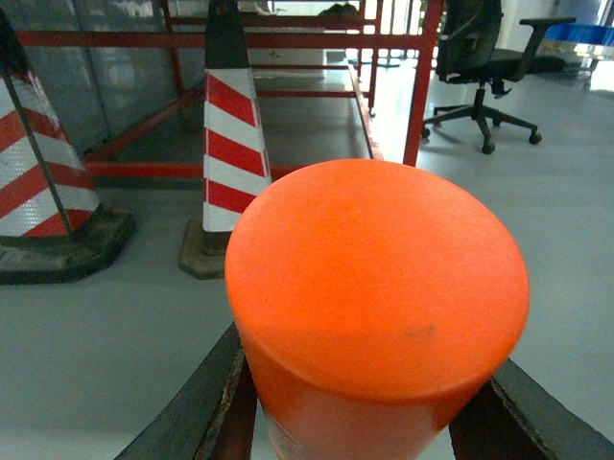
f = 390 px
the smooth orange cylindrical capacitor at pixel column 376, row 298 distance from viewpoint - 6 centimeters
depth of pixel column 267, row 233 - 6 centimeters
pixel column 222, row 165 camera distance - 100 centimeters
pixel column 250, row 102 distance to camera - 96 centimeters
farther target (pixel column 31, row 214, pixel column 208, row 414) - Pixel column 31, row 214
depth reading for pixel column 451, row 242 - 6 centimeters
